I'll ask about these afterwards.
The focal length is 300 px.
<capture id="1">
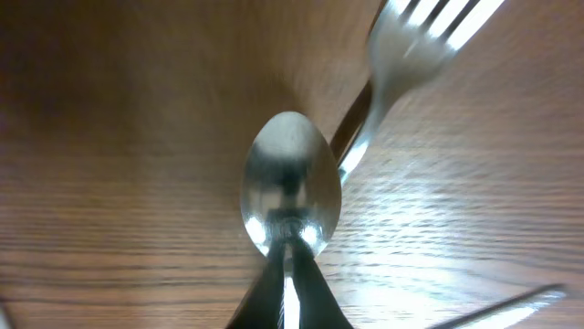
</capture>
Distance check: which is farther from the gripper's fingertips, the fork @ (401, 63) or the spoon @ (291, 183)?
fork
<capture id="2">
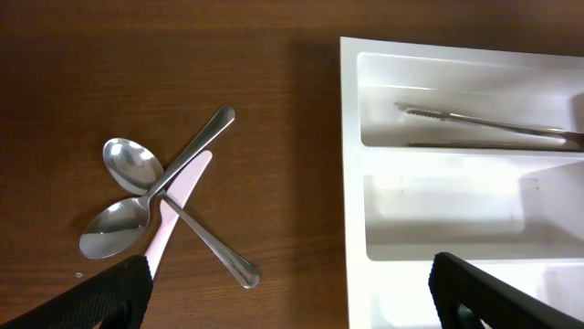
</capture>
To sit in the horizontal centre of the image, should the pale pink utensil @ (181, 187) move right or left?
right
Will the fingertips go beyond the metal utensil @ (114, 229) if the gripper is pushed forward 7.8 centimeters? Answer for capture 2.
No
